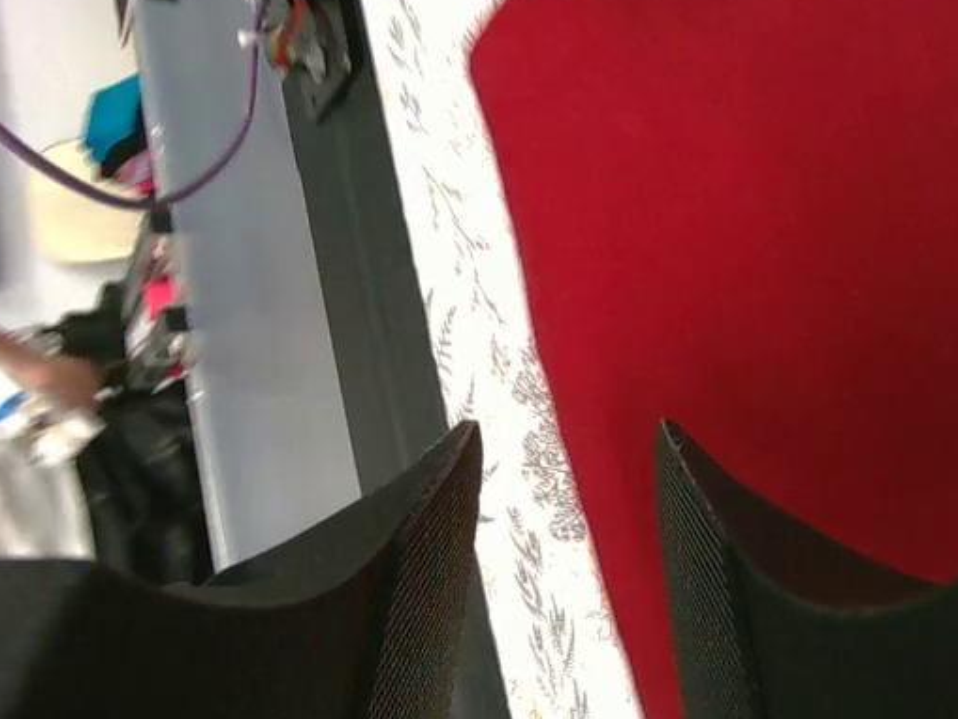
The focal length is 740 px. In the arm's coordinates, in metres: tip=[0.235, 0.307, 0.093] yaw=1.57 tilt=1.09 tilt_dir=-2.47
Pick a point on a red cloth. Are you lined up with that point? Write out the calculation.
Red cloth: pixel (832, 140)
Where the gripper would land if it went straight down: (756, 400)
Offset right in the picture ~ 0.022 m
Offset up in the picture ~ 0.062 m
Picture right, in the arm's axes = (cos(yaw), sin(yaw)) = (cos(1.57), sin(1.57)) = (0.001, 1.000)
Picture up, in the arm's axes = (-sin(yaw), cos(yaw)) = (-1.000, 0.001)
Move = offset right * picture right + offset up * picture up = 0.022 * (0.001, 1.000) + 0.062 * (-1.000, 0.001) = (-0.062, 0.022) m
Target = tip + move = (0.235, 0.307) + (-0.062, 0.022) = (0.173, 0.329) m
Length of the move = sqrt((-0.062)**2 + 0.022**2) = 0.066 m
Lined up (within 0.02 m)? 0.066 >= 0.02, so no
